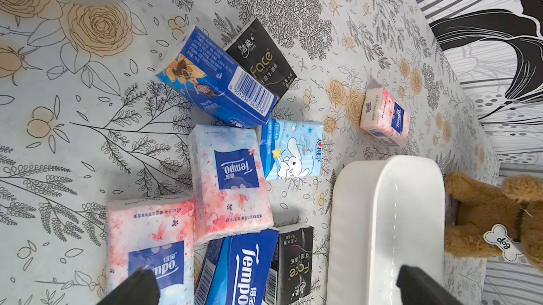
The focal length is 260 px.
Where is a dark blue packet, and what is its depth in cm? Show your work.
Location: (238, 275)
Edge pixels: (202, 270), (266, 286)
Size in the image = √((266 - 202)² + (286 - 270)²) = 66 px
Actual size ≈ 5.3 cm
Distance = focal length · actual size / size in the image = 260 · 5.3 / 66 = 20.9 cm
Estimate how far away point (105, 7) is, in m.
0.176
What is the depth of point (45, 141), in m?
0.157
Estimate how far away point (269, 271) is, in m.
0.234
